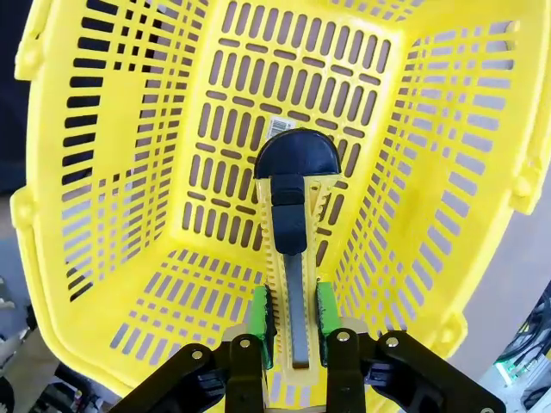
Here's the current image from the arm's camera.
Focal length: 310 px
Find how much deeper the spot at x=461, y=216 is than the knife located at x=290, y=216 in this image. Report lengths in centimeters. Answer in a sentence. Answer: The spot at x=461, y=216 is farther from the camera than the knife located at x=290, y=216 by 2.4 cm.
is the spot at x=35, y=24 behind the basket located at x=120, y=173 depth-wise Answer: no
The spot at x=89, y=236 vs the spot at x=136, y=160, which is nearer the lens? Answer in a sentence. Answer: In the depth comparison of the spot at x=89, y=236 and the spot at x=136, y=160, the closer one is the spot at x=89, y=236.
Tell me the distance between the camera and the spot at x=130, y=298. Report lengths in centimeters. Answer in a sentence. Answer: The distance between the lens and the spot at x=130, y=298 is 25.2 cm.
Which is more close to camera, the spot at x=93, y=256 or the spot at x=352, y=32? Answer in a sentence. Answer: Of the spot at x=93, y=256 and the spot at x=352, y=32, the camera is closer to the spot at x=93, y=256.
